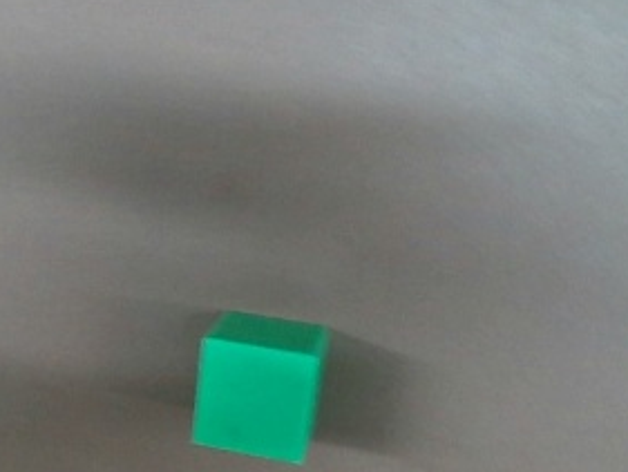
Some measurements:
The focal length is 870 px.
**What's the camera's distance to the spot at pixel (249,244)?
A) 40.7 cm
B) 28.5 cm**
B

**Estimate the camera's range to the spot at pixel (276,50).
A) 27.3 cm
B) 43.6 cm**
A

**Where along the depth axis is the spot at pixel (177,419), counting from the camera?
A) 29.8 cm
B) 18.1 cm**
A

**What's the z-distance of the spot at pixel (626,81) from the camera?
A) 26.5 cm
B) 76.9 cm
C) 53.9 cm
D) 37.8 cm**
A

**please estimate depth for the spot at pixel (112,227)
A) 17.1 cm
B) 28.8 cm
C) 48.7 cm
D) 82.2 cm**
B

**What's the distance to the spot at pixel (39,57) from the camera position?
A) 28.1 cm
B) 16.7 cm
C) 47.3 cm**
A

